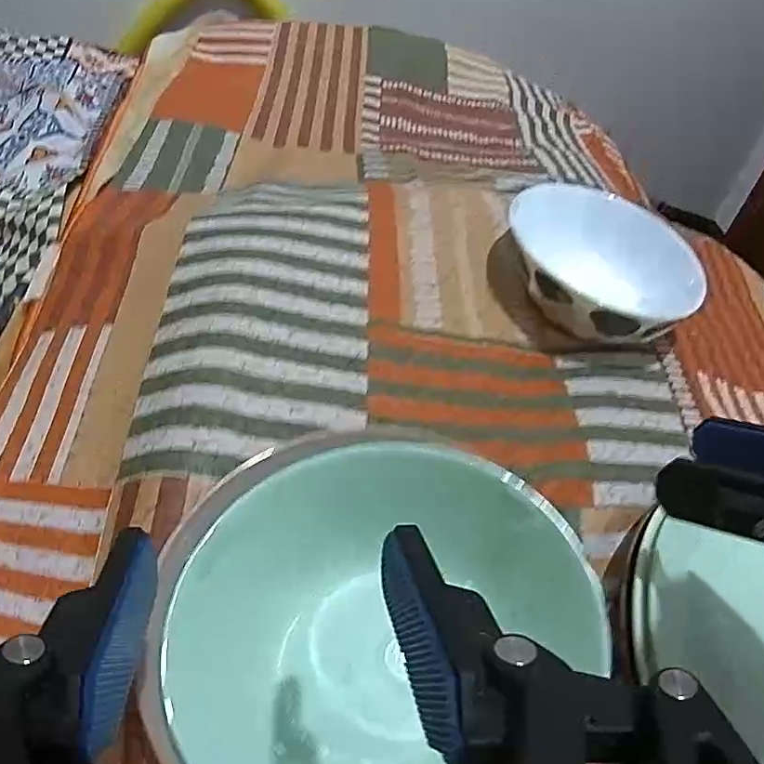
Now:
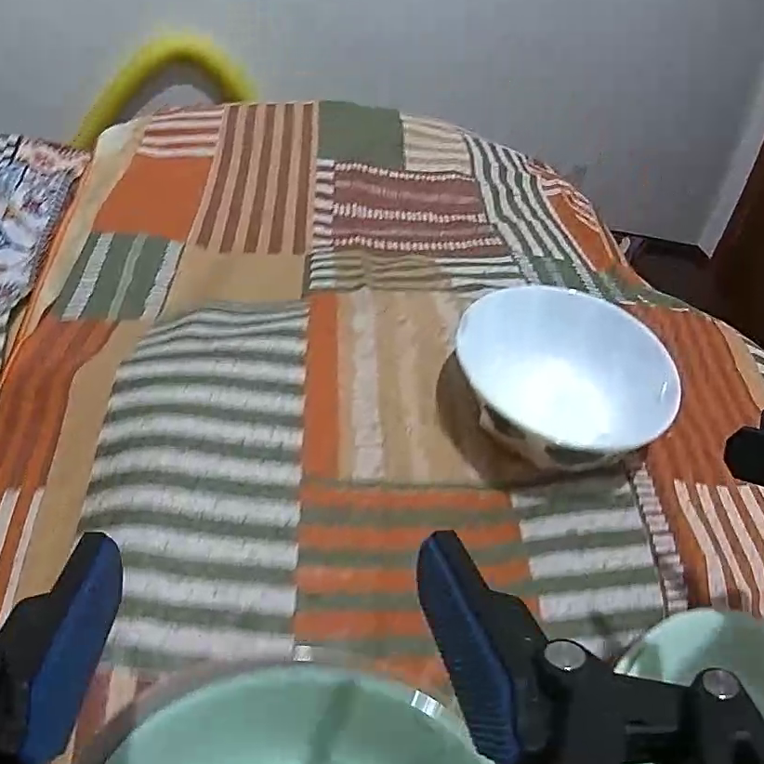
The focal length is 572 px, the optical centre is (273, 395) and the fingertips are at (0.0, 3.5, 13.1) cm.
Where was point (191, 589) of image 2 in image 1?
[268, 405]
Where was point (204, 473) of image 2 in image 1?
[279, 308]
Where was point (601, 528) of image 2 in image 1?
[637, 394]
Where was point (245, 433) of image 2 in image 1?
[316, 279]
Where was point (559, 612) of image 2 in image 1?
[604, 456]
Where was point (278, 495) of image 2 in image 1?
[347, 333]
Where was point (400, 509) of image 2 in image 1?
[458, 356]
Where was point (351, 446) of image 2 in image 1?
[412, 301]
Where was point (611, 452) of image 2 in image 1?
[647, 323]
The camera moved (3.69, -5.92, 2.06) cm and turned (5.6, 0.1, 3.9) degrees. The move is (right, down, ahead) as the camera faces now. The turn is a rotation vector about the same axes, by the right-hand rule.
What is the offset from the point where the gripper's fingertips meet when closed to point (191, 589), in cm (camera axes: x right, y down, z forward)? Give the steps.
Match in image 1: (268, 405)
Lens distortion: too large to triangulate
Depth by eye ≈ 25.7 cm
Right of the camera ≈ -3.9 cm
Down from the camera ≈ 9.1 cm
Offset = (right, down, depth) - fingertips = (-3.9, 9.1, 25.7) - (0.0, 3.5, 13.1) = (-3.9, 5.6, 12.6) cm
Between the fingers? no
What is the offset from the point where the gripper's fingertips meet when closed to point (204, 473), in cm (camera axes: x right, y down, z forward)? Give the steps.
Match in image 1: (279, 308)
Lens distortion: small
With the camera's turn undone = (279, 308) rotated by (-5.6, -0.1, -3.9) degrees = (274, 364)
Shift in y = 364 - 473 = -109 px
Pixels from centre = 364 - 395 = -31 px
Depth = (focal length · move down - pixels from centre · move ahead) / shift = (572 · (-5.92) - (-31) · 2.06) / (-109) = (-3386.24 - (-63.86)) / (-109) = -3322.38 / (-109) = 30.5 cm
Right of the camera = (x - centre x) · depth / focal length = (204 - 273) · 30.5 / 572 = -3.7 cm
Down from the camera = (y - centre y) · depth / focal length = (473 - 395) · 30.5 / 572 = 4.2 cm
Offset = (right, down, depth) - fingertips = (-3.7, 4.2, 30.5) - (0.0, 3.5, 13.1) = (-3.7, 0.7, 17.4) cm
Between the fingers? no
